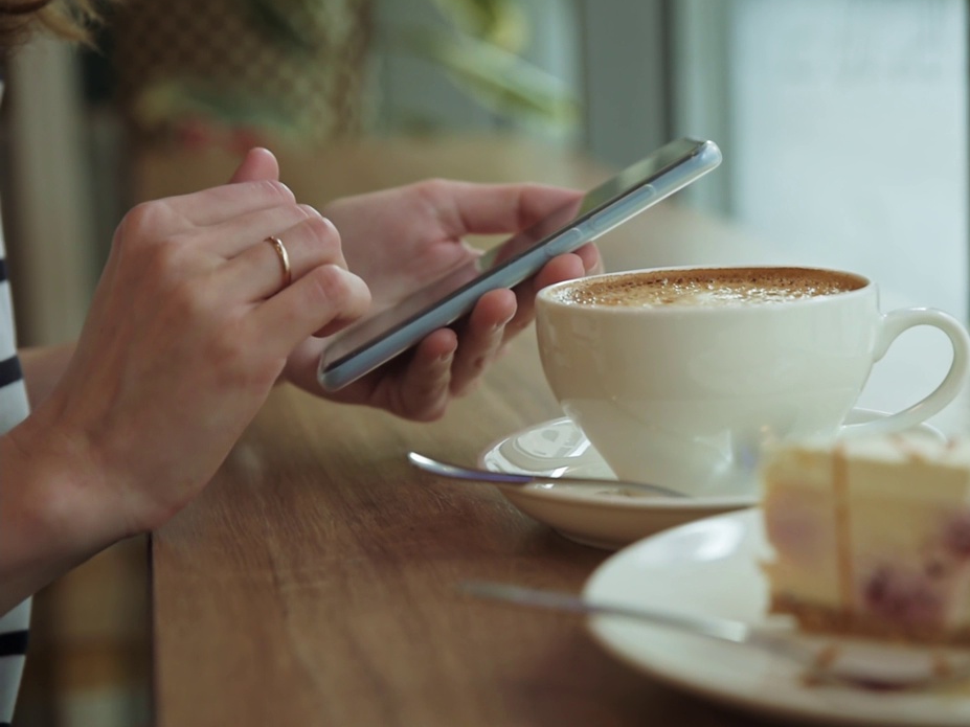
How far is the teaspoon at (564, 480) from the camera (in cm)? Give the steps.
Edge pixels: (407, 459), (688, 496)
Actual span across the view ≈ 7.9 cm
Apparent span = √((688 - 407)² + (496 - 459)²) = 283 px
Focal length ≈ 3130 px
Distance = focal length · actual span / apparent span = 3130 · 7.9 / 283 = 87.4 cm
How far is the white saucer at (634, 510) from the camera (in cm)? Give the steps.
Edge pixels: (510, 434), (734, 510)
Actual span across the view ≈ 6.3 cm
Apparent span = √((734 - 510)² + (510 - 434)²) = 237 px
Distance = focal length · actual span / apparent span = 3130 · 6.3 / 237 = 83.2 cm
